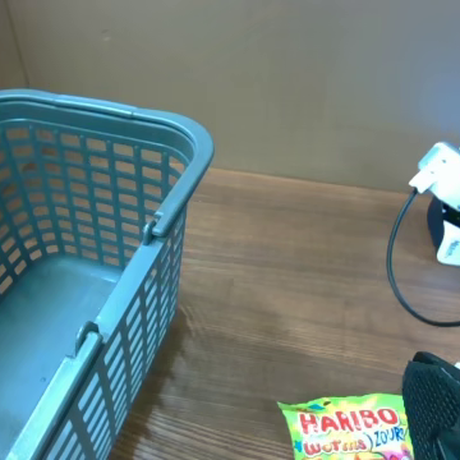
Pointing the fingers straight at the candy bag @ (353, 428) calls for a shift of 17 cm right and 31 cm down.
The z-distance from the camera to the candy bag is 43 cm.
